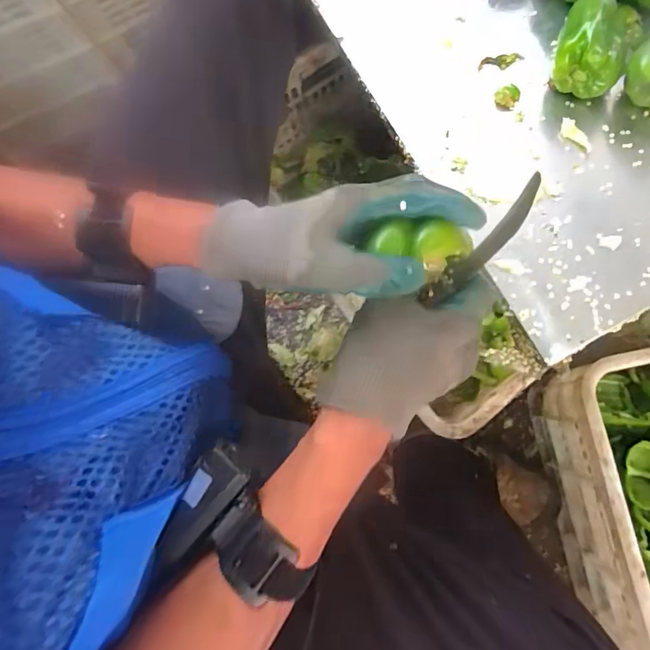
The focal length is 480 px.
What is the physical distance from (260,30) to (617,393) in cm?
70.1

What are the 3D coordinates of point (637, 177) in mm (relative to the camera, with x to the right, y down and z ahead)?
(324, -153, 444)

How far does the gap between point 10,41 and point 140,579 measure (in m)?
0.819

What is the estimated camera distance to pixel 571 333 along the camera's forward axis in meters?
0.432

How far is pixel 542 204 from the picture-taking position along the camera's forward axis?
45.5 centimetres

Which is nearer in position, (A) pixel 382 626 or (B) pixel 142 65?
(A) pixel 382 626

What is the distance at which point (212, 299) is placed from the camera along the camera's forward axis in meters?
0.476

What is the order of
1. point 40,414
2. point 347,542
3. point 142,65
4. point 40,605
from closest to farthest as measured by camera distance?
1. point 40,605
2. point 40,414
3. point 347,542
4. point 142,65

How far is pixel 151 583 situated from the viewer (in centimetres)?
34.1

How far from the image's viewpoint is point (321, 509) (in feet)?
1.096

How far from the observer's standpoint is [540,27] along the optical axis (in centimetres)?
49.0

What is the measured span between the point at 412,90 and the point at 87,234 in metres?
0.360

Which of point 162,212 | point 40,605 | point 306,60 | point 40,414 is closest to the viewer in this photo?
point 40,605

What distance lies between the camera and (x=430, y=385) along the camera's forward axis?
0.336 meters

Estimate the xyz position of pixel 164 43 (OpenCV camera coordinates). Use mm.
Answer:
(-160, -285, 459)

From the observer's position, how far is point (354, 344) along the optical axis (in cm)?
35.1

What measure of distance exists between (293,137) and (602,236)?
512mm

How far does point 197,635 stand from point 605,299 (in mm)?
402

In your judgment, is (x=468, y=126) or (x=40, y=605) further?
(x=468, y=126)

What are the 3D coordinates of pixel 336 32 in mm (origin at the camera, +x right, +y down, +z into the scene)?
(14, -359, 534)

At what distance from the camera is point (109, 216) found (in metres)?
0.354

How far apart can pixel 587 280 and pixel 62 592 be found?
440mm

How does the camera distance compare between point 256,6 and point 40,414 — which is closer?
point 40,414
